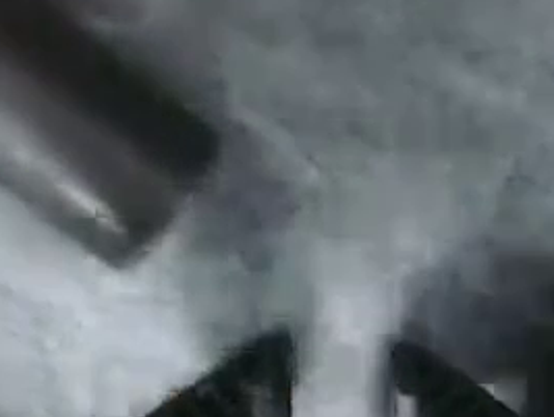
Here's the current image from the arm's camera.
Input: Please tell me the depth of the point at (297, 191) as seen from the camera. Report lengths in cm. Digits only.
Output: 11.0
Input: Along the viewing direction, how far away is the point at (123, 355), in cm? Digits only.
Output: 12.5
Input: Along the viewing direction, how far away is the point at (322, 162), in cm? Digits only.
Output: 10.8
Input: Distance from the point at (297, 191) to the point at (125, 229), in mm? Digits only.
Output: 22
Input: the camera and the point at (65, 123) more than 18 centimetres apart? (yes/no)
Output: No.
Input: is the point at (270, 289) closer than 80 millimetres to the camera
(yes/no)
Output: No.
